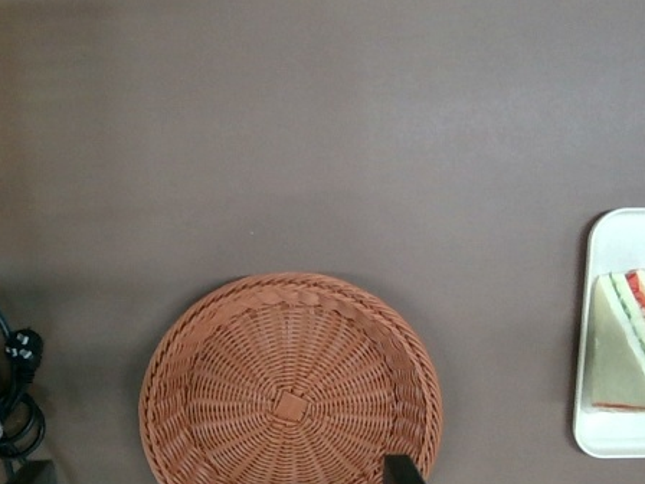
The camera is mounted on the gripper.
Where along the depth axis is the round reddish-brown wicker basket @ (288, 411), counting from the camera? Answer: 56.5cm.
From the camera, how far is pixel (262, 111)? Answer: 54.8cm.
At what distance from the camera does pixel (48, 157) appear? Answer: 54.2cm.
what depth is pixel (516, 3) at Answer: 54.9cm.
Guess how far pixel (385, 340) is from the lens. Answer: 54.4cm.
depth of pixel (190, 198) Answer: 55.3cm.
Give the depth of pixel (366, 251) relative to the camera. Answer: 56.8cm.
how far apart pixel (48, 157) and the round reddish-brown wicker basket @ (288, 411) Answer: 35.0cm.
